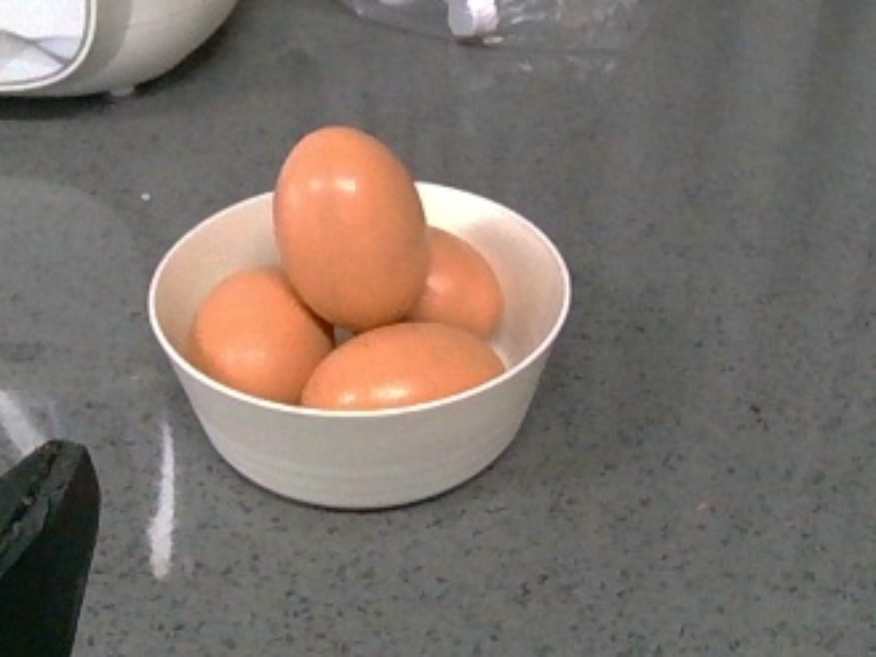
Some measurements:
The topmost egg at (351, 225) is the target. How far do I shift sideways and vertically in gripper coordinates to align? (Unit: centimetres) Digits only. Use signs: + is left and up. [2.8, -7.3]
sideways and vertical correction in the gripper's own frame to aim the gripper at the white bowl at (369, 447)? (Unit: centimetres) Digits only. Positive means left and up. [2.1, -11.0]
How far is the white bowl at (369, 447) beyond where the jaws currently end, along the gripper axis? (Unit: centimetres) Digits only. 12.8
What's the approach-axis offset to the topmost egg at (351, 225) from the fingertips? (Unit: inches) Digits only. 6.9
